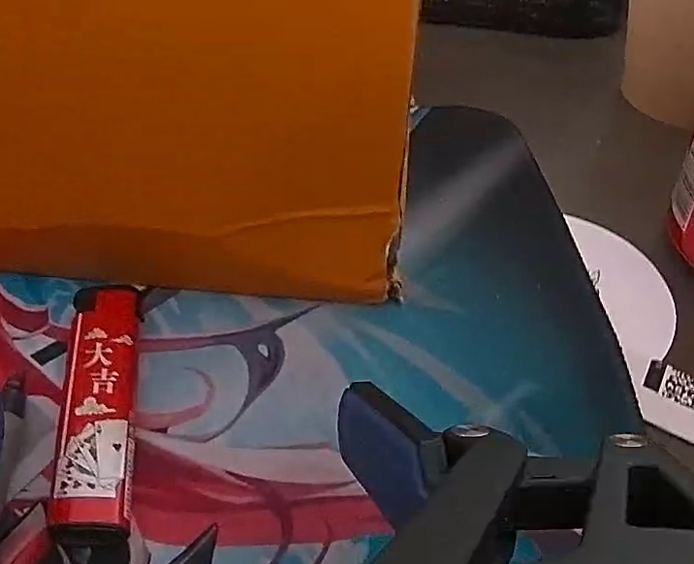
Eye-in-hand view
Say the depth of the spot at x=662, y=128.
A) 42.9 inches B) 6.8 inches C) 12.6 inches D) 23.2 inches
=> C
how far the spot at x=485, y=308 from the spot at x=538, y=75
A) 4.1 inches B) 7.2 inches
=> B
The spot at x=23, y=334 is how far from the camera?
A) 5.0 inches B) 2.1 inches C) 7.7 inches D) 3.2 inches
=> C
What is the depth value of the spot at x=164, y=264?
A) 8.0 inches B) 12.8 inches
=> A
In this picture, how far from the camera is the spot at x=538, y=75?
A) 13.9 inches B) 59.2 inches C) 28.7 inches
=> A
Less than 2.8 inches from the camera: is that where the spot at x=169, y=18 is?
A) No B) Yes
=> A
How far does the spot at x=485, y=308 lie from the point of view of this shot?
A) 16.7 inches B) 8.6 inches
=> B
